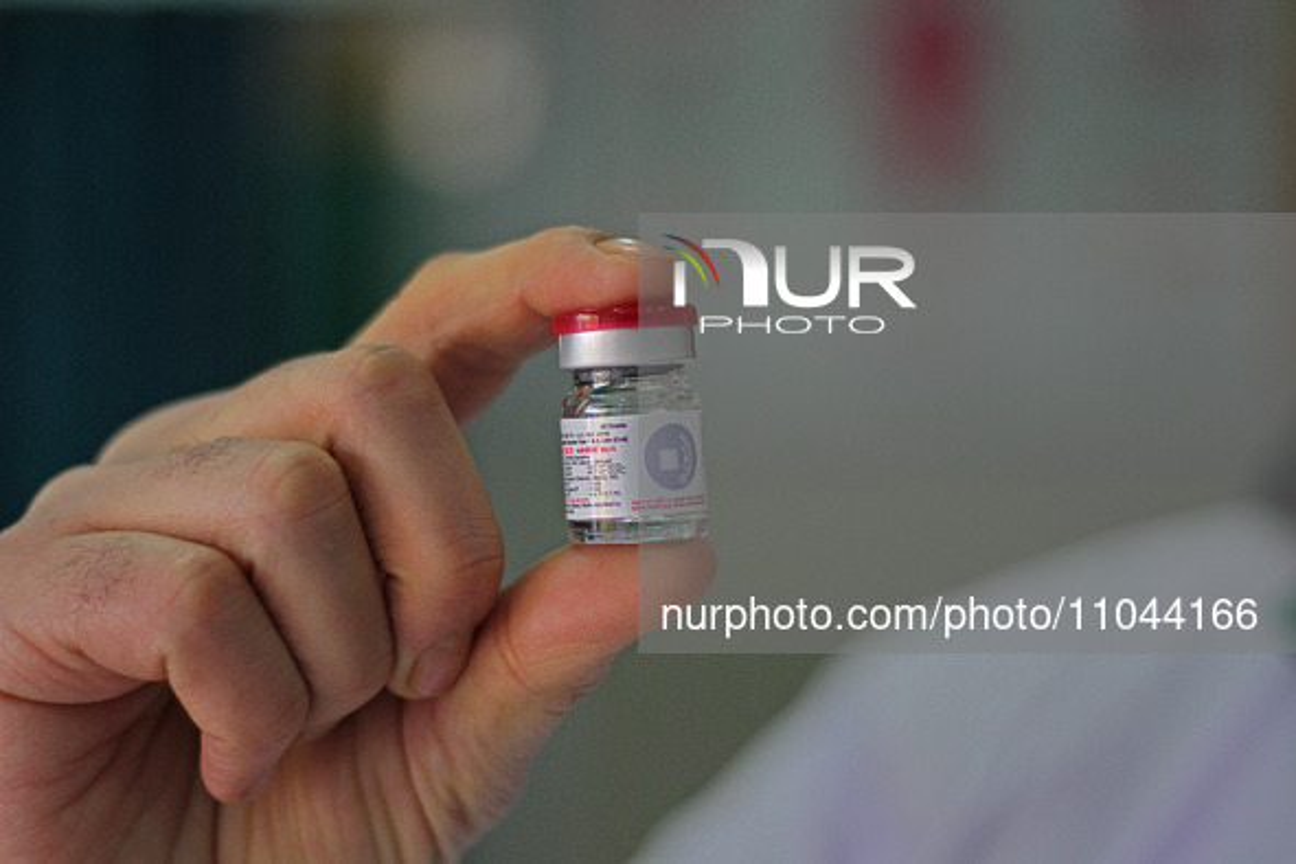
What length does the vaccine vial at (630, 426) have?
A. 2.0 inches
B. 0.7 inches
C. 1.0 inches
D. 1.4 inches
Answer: D. 1.4 inches
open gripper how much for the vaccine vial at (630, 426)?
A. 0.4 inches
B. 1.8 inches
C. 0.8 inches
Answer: C. 0.8 inches
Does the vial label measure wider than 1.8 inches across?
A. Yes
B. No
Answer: B. No
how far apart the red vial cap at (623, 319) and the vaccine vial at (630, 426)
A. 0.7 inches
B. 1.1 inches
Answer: A. 0.7 inches
